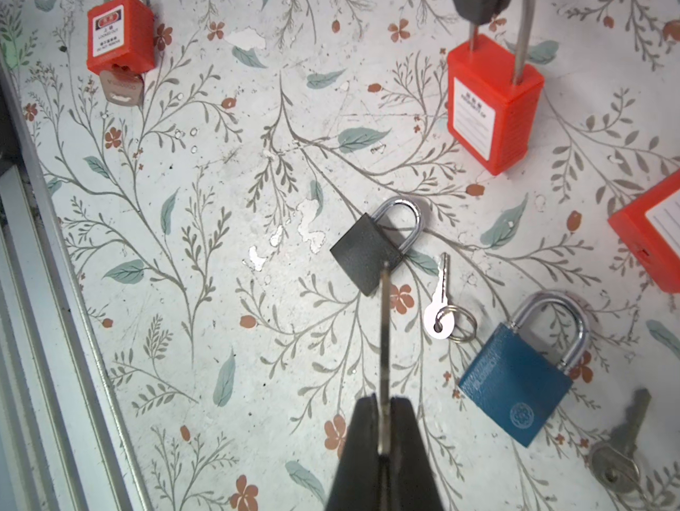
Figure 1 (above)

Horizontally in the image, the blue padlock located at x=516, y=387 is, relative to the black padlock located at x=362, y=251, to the right.
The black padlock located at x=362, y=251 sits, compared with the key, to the left in the photo.
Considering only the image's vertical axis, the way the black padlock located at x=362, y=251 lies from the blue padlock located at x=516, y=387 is up.
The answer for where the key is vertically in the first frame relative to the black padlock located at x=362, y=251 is down.
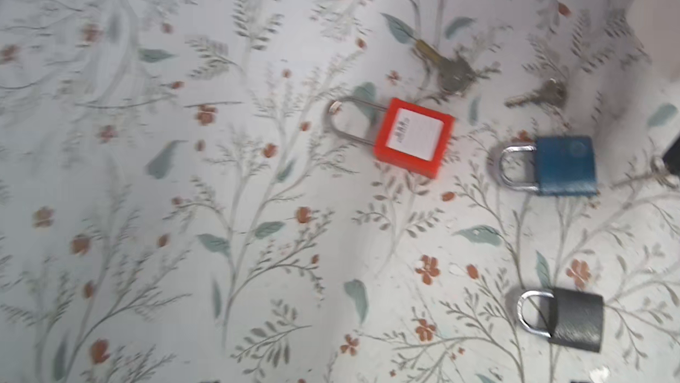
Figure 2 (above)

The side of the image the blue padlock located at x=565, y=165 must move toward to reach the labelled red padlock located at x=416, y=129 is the left.
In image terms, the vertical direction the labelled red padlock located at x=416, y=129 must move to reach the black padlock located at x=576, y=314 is down.
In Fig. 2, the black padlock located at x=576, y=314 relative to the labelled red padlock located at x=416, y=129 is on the right.
